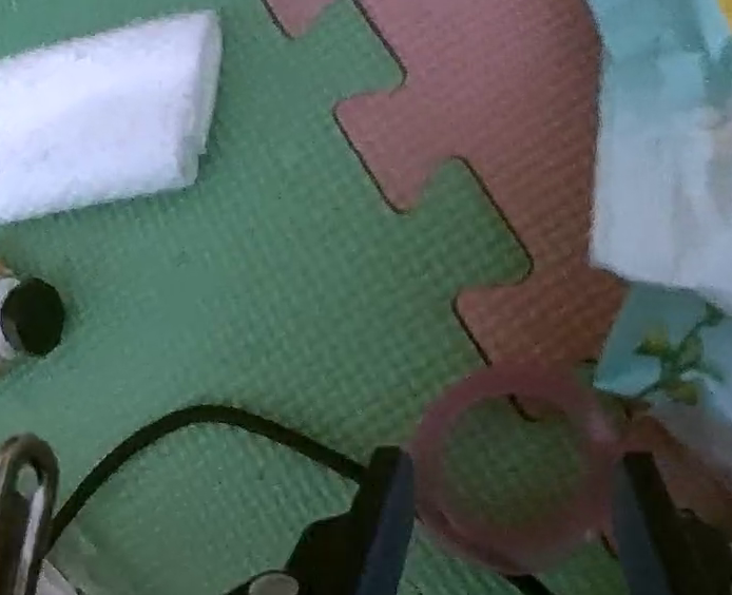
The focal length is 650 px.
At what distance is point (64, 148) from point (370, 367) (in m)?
0.100

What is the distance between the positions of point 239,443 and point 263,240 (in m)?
0.050

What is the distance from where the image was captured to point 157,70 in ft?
0.500

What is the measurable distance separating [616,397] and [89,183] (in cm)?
14.1

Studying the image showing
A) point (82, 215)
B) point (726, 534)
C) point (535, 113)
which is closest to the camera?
point (726, 534)

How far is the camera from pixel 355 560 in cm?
8.8

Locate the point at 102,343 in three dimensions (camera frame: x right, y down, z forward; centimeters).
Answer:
(-7.3, 1.2, 16.7)

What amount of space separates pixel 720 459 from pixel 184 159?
139 mm

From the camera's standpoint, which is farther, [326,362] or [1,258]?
[1,258]

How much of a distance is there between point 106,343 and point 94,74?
0.071 m

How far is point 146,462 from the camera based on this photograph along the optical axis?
0.161 metres

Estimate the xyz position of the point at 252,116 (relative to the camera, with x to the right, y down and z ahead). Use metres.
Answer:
(-0.031, -0.047, 0.165)

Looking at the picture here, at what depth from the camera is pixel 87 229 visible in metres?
0.172

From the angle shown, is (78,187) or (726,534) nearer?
(726,534)

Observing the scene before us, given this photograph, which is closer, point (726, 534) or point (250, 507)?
point (726, 534)

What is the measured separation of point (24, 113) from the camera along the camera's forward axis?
0.159 m

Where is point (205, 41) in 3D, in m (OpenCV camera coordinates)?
(-0.044, -0.064, 0.154)

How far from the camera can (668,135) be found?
0.326 feet

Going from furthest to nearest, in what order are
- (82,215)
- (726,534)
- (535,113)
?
1. (82,215)
2. (535,113)
3. (726,534)

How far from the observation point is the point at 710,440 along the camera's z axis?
0.356 ft

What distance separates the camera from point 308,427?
15.3 centimetres

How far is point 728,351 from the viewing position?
106mm

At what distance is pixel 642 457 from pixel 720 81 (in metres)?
0.072
